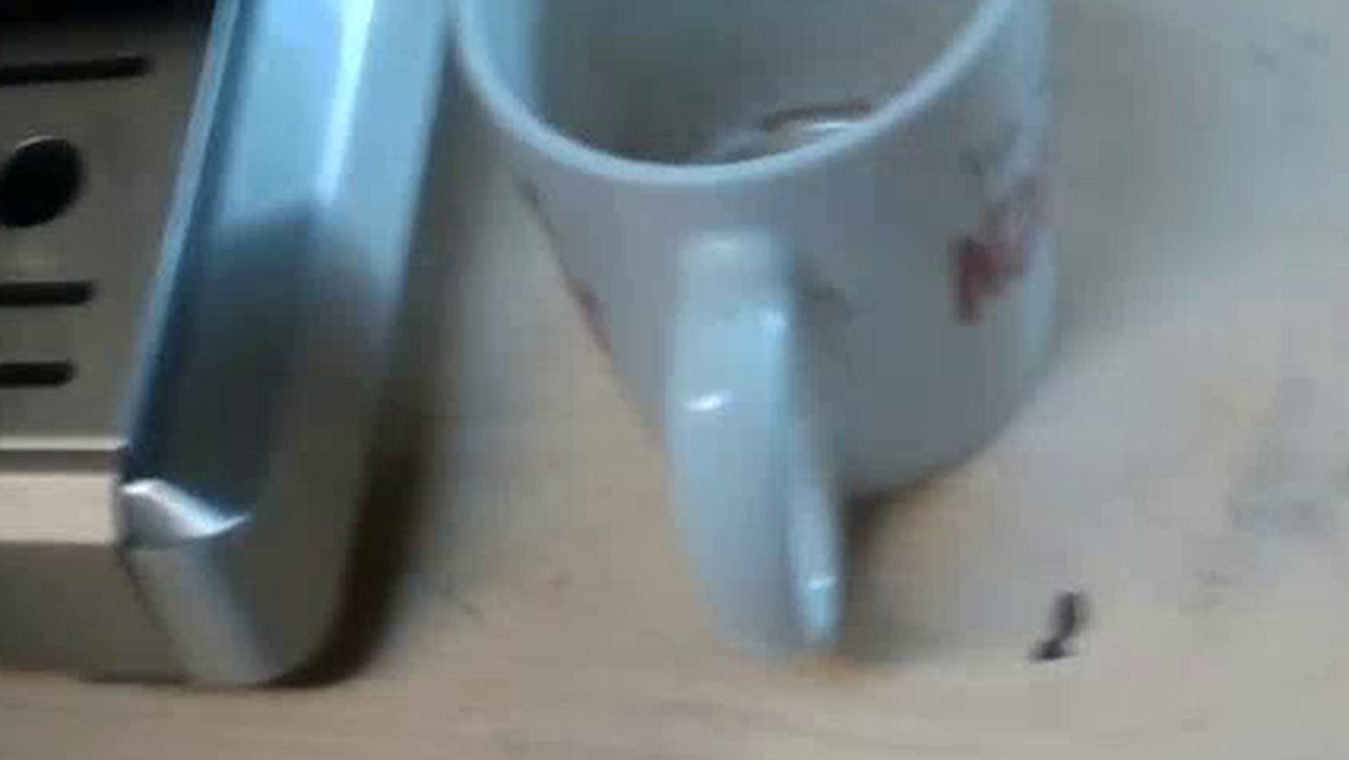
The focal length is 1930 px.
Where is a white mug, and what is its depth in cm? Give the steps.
Location: (758, 39)
Opposite edges: (552, 242), (1046, 227)
Apparent span = sqrt((1046 - 552)^2 + (242 - 227)^2) = 494 px
True span: about 7.9 cm
Depth = focal length * true span / apparent span = 1930 * 7.9 / 494 = 30.9 cm
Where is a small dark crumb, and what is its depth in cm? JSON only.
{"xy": [1075, 609], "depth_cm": 31.7}
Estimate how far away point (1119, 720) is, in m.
0.31
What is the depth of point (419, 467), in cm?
36.4
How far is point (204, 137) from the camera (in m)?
0.34
